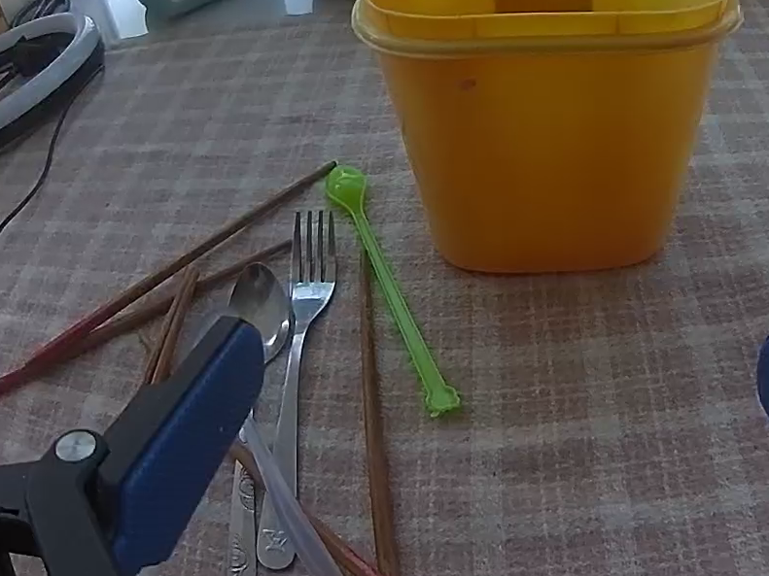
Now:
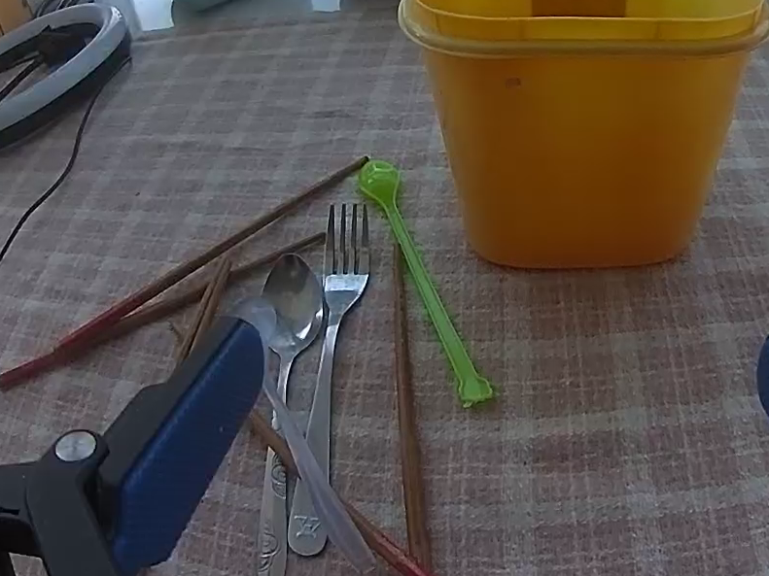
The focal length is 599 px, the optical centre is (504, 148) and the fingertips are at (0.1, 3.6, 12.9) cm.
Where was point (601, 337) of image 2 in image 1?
[572, 343]
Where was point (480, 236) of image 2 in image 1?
[446, 241]
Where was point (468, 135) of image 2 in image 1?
[426, 138]
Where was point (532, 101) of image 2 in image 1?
[489, 102]
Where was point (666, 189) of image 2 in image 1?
[636, 189]
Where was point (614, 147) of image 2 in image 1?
[578, 148]
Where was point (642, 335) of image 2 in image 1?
[615, 341]
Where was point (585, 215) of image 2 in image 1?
[552, 218]
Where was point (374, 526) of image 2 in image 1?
[342, 541]
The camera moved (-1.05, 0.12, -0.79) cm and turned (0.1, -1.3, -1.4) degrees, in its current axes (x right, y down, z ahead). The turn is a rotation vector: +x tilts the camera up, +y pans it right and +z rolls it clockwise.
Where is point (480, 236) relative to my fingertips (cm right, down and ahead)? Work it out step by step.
Same point in image 1: (446, 241)
Lens distortion: small
Without the rotation = (446, 241) rotated by (-0.1, 1.3, 1.4) degrees = (457, 241)
Shift in x = 457 - 480 = -23 px
Pixels from centre = 457 - 504 = -47 px
Depth = (focal length * move right - pixels from centre * move ahead) / shift = (599 * (-1.05) - (-47) * (-0.79)) / (-23) = (-628.95 - 37.13) / (-23) = -666.08 / (-23) = 29.0 cm
Right of the camera = (x - centre x) * depth / focal length = (480 - 504) * 29.0 / 599 = -1.2 cm
Down from the camera = (y - centre y) * depth / focal length = (236 - 148) * 29.0 / 599 = 4.3 cm
Offset = (right, down, depth) - fingertips = (-1.2, 4.3, 29.0) - (0.1, 3.6, 12.9) = (-1.3, 0.7, 16.1) cm
Would closing now pinch that exact spot? no
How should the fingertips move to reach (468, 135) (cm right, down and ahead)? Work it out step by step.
Same point in image 1: (426, 138)
Lens distortion: small
Without the rotation = (426, 138) rotated by (-0.1, 1.3, 1.4) degrees = (440, 137)
Shift in x = 440 - 468 = -28 px
Pixels from centre = 440 - 504 = -64 px
Depth = (focal length * move right - pixels from centre * move ahead) / shift = (599 * (-1.05) - (-64) * (-0.79)) / (-28) = (-628.95 - 50.56) / (-28) = -679.51 / (-28) = 24.3 cm
Right of the camera = (x - centre x) * depth / focal length = (468 - 504) * 24.3 / 599 = -1.5 cm
Down from the camera = (y - centre y) * depth / focal length = (135 - 148) * 24.3 / 599 = -0.5 cm
Offset = (right, down, depth) - fingertips = (-1.5, -0.5, 24.3) - (0.1, 3.6, 12.9) = (-1.6, -4.1, 11.4) cm
Would closing now pinch that exact spot? no
